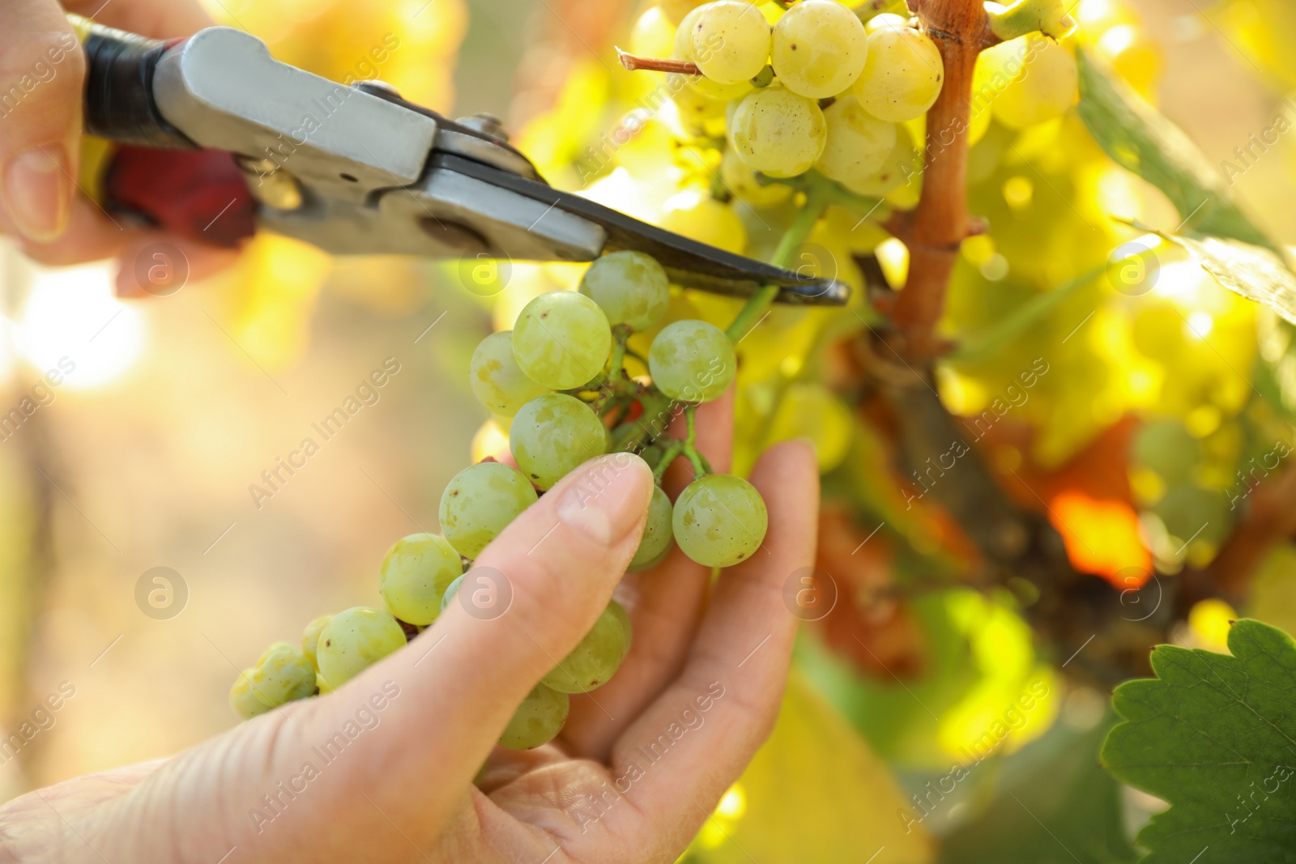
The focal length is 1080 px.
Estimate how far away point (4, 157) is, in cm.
22.5
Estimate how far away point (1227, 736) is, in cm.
18.5
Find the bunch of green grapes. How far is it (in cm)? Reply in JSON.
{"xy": [544, 446], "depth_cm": 17.4}
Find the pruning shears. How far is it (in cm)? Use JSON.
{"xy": [349, 164], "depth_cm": 19.6}
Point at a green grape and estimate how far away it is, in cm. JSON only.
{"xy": [561, 339], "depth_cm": 17.1}
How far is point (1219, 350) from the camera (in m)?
0.25
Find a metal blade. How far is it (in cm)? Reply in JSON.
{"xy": [661, 242], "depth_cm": 18.7}
